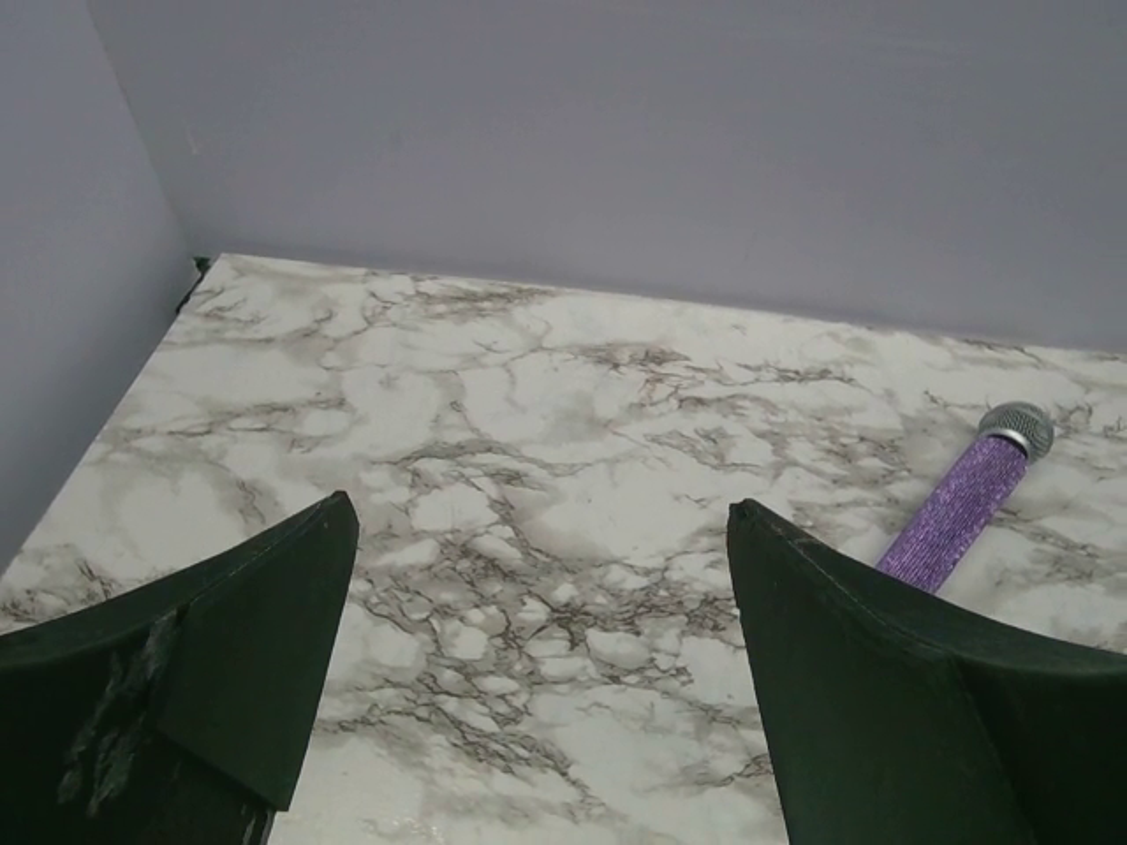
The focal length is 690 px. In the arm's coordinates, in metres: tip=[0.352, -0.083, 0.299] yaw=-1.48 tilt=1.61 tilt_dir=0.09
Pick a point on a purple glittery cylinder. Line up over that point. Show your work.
Purple glittery cylinder: pixel (983, 476)
Going straight down, the gripper lands at: (505, 828)
Error right in the image ≈ 0.324 m
Error up in the image ≈ 0.214 m
Image right, in the arm's axes = (cos(yaw), sin(yaw)) = (cos(-1.48), sin(-1.48)) = (0.091, -0.996)
Image up, in the arm's axes = (-sin(yaw), cos(yaw)) = (0.996, 0.091)
Move = error right × image right + error up × image up = 0.324 × (0.091, -0.996) + 0.214 × (0.996, 0.091) = (0.243, -0.303) m
Goal = tip + move = (0.352, -0.083) + (0.243, -0.303) = (0.595, -0.386) m
Length of the move = √(0.243² + (-0.303)²) = 0.388 m
Already lined up (within 0.02 m)? 0.388 ≥ 0.02, so no
